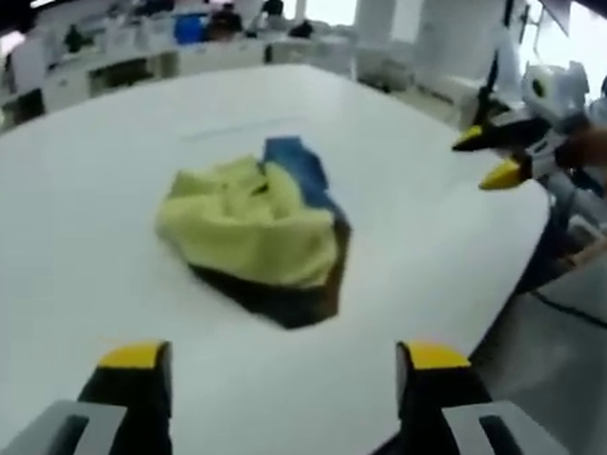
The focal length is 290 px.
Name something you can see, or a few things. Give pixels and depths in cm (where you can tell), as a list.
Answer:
- table [12, 260]
- crumpled garment [256, 233]: 25.0 cm

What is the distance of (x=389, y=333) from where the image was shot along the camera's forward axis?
26.2 cm

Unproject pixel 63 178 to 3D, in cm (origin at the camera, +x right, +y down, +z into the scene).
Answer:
(-44.4, -9.1, 39.0)

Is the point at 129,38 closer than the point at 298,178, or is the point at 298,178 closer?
the point at 298,178

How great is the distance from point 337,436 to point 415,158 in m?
0.530

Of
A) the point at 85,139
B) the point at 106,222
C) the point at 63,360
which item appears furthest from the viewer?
the point at 85,139

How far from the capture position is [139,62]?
234.9 cm

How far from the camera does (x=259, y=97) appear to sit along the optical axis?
29.67 inches

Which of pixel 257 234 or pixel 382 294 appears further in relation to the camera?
pixel 382 294

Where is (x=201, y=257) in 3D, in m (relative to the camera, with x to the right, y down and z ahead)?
(-0.100, 0.030, 0.268)

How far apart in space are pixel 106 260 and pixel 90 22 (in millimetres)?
7657

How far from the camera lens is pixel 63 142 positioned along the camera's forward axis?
49.8 centimetres

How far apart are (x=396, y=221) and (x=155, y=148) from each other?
449mm

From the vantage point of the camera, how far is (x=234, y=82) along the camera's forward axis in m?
0.867

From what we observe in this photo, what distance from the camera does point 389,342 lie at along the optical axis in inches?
10.01

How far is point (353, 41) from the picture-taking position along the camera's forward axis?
7.355 ft

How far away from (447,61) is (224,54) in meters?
4.054

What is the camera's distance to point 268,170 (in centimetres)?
32.8
